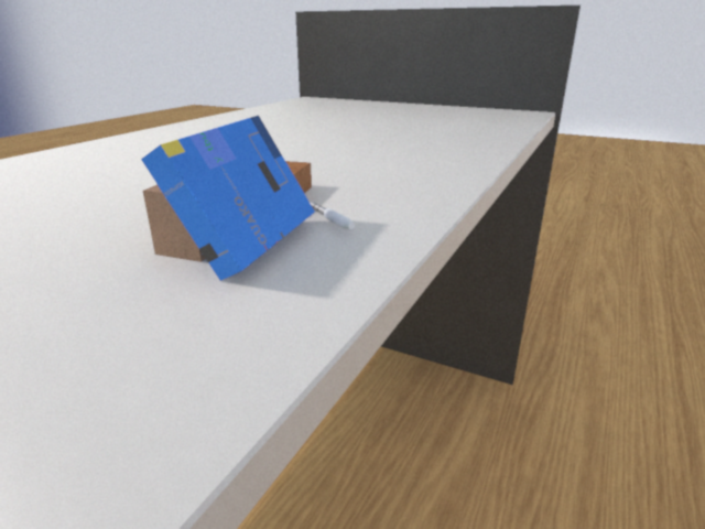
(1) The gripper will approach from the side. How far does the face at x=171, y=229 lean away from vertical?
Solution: 0°.
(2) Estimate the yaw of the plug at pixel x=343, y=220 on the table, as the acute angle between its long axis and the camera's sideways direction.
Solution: 56°.
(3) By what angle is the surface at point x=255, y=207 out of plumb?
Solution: 31°.
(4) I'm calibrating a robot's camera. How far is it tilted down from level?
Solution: 26°.
